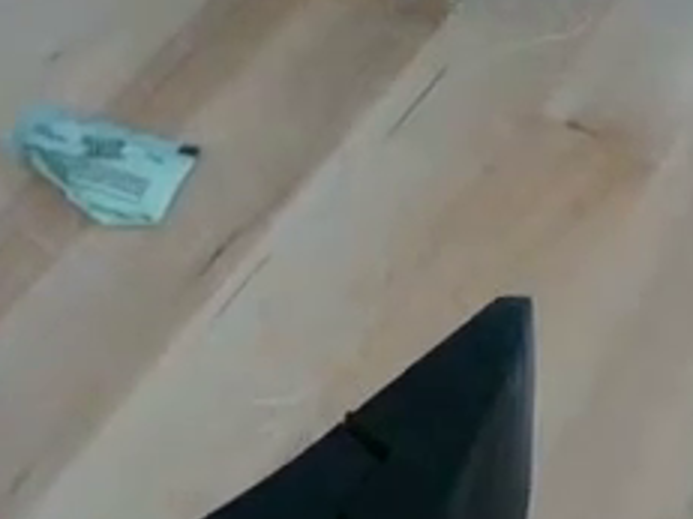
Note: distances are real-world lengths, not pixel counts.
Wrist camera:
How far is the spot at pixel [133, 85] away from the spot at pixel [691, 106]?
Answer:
Roughly 18.0 cm
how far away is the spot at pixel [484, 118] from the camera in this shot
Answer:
Roughly 31.2 cm
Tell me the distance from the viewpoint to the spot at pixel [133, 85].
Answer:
Roughly 33.3 cm
